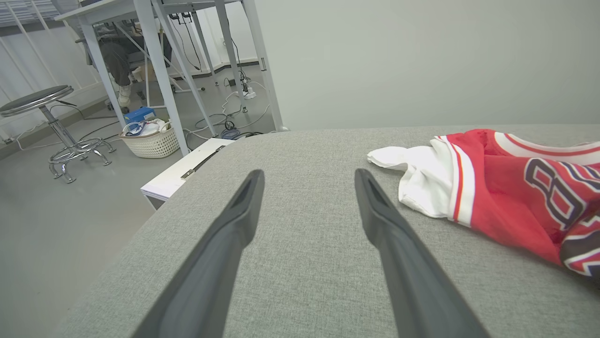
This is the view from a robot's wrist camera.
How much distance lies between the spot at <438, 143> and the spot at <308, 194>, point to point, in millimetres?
166 millimetres
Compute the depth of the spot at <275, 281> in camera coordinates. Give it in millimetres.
200 millimetres
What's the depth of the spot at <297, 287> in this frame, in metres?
0.19 metres
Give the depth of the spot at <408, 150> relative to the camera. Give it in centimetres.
28 centimetres
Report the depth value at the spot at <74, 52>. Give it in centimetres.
222 centimetres
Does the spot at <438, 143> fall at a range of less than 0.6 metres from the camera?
yes
